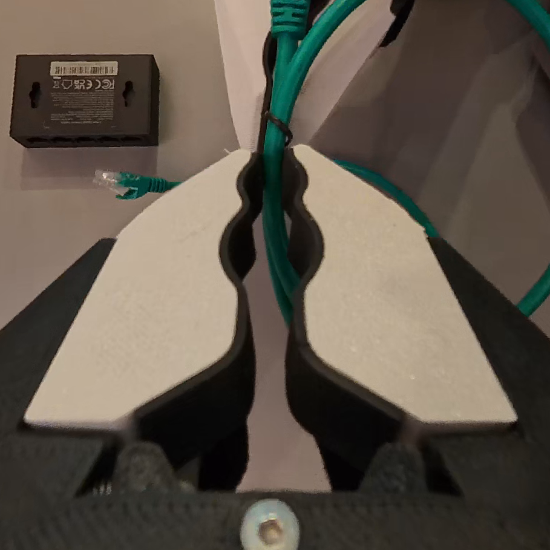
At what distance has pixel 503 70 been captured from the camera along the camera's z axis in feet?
1.056

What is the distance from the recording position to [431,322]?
0.079 m

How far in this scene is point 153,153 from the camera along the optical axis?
30.3 centimetres

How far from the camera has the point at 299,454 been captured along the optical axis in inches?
11.85

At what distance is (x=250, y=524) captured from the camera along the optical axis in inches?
2.18

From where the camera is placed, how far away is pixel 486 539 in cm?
5.4

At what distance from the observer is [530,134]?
321 millimetres

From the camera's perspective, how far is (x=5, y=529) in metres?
0.058

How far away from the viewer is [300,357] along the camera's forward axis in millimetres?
75
